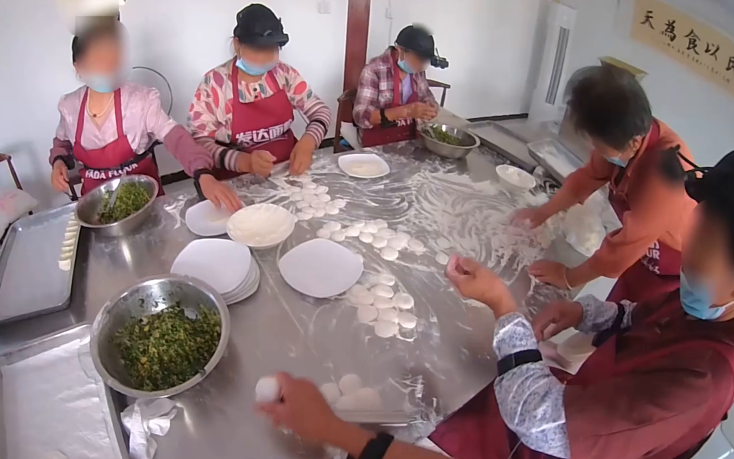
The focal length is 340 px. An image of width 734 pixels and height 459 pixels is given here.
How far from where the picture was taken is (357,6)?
8.091ft

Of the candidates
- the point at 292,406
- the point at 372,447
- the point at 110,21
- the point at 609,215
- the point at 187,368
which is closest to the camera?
the point at 372,447

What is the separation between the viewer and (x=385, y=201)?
112.8 cm

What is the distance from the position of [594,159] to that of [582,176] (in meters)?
0.077

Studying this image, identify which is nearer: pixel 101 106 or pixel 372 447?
pixel 372 447

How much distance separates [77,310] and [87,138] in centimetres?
60.9

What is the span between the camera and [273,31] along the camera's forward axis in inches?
37.70

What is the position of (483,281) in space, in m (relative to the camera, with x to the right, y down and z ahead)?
(0.192, 0.084, 0.530)

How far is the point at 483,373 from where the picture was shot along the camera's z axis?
0.658m

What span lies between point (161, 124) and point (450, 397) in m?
1.158

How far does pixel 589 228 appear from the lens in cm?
104.4

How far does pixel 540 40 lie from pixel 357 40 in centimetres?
550.1

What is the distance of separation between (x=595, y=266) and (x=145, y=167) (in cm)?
152.5

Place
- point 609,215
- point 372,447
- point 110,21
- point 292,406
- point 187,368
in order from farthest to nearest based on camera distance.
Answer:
point 609,215, point 110,21, point 187,368, point 292,406, point 372,447

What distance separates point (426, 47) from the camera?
1.385m

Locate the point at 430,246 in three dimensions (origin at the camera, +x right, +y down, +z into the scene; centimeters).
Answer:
(18.4, 4.9, 96.2)

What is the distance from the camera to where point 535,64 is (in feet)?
18.928

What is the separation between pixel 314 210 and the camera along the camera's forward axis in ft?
3.325

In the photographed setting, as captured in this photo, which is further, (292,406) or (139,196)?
(139,196)

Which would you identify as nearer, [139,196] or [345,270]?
[345,270]

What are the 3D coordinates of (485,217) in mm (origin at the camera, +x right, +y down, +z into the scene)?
(417, -39, 1137)

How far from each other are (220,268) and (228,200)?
297 millimetres

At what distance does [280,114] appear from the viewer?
4.194 feet
